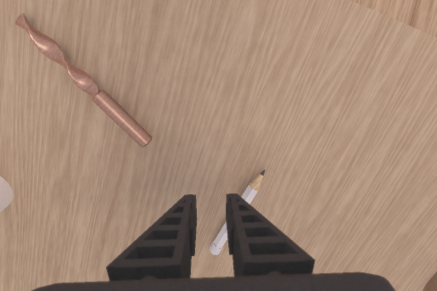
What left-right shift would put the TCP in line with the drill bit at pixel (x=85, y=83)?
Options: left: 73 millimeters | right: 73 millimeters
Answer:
left: 73 millimeters
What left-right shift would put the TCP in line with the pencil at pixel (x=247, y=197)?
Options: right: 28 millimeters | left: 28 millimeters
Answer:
right: 28 millimeters
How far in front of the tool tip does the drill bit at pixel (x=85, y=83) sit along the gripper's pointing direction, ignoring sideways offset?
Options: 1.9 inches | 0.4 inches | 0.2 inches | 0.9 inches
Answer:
1.9 inches
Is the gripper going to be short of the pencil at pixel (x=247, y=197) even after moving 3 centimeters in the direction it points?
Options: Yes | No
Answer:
Yes
